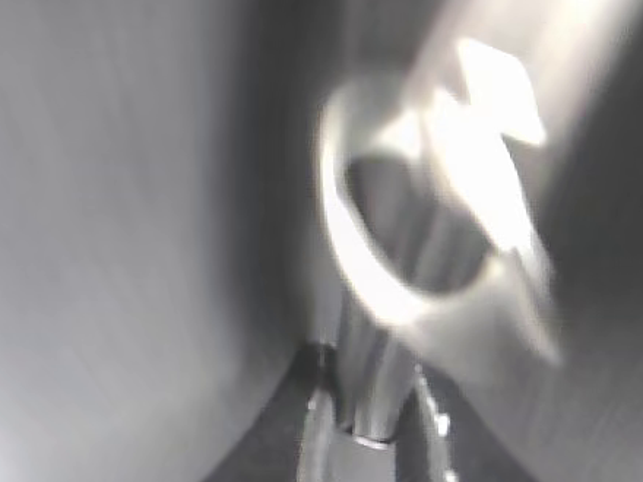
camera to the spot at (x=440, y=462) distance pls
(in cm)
About 8.4cm.
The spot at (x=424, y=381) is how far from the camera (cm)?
About 10.2cm.
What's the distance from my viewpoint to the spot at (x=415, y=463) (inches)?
About 3.7in.
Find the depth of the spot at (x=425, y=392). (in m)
About 0.099m.
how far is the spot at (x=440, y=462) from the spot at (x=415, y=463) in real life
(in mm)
About 11mm.
